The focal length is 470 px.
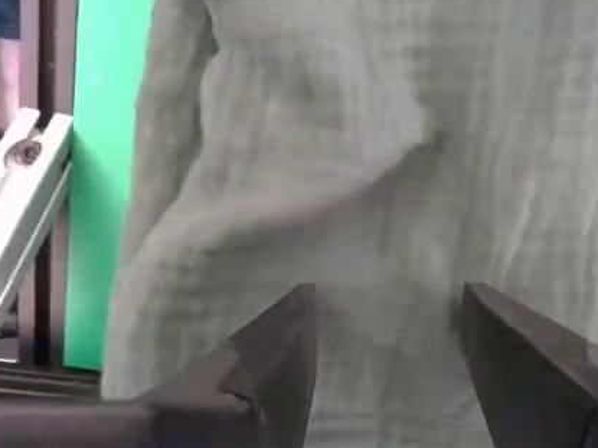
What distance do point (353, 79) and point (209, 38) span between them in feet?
0.140

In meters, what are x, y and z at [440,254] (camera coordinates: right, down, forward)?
(0.042, 0.009, 0.135)

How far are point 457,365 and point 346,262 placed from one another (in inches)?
1.82

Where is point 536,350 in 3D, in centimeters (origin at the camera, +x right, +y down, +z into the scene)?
(3.8, 2.0, 7.1)

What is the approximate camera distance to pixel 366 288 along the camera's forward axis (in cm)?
13.5

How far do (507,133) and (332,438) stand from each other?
0.343 ft

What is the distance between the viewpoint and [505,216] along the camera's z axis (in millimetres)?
134

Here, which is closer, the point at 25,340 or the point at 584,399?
the point at 584,399

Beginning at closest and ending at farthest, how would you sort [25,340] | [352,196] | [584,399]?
[584,399], [352,196], [25,340]

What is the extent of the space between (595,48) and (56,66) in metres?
0.186

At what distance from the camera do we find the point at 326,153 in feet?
0.424

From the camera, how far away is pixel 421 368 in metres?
0.137

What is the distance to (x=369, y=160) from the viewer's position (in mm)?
127

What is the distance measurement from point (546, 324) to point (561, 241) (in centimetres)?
6.9

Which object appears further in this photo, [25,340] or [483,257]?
[25,340]

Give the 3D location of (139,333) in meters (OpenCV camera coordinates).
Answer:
(-0.043, 0.030, 0.131)

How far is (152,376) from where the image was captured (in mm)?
132

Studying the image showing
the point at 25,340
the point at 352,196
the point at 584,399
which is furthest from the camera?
the point at 25,340

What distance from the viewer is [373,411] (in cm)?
13.8

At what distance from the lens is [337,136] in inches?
5.04

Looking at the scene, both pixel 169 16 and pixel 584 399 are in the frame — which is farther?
pixel 169 16

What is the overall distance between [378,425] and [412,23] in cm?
11.8

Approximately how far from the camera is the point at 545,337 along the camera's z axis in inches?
2.84
